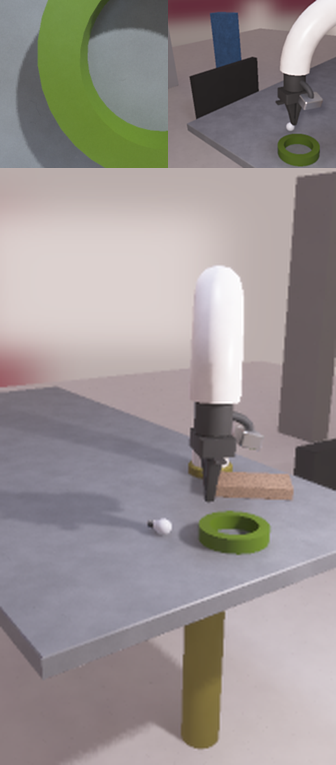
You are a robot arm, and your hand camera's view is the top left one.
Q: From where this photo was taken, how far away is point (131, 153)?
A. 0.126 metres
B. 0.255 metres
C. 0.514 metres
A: A. 0.126 metres
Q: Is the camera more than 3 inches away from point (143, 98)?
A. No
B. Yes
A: B. Yes
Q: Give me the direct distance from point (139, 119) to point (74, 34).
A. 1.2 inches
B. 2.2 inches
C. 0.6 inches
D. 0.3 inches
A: B. 2.2 inches
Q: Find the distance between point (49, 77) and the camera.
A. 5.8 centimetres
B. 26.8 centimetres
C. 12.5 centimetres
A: C. 12.5 centimetres
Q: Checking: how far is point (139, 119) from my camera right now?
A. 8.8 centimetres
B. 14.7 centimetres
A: B. 14.7 centimetres
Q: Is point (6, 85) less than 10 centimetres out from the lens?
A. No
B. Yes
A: A. No
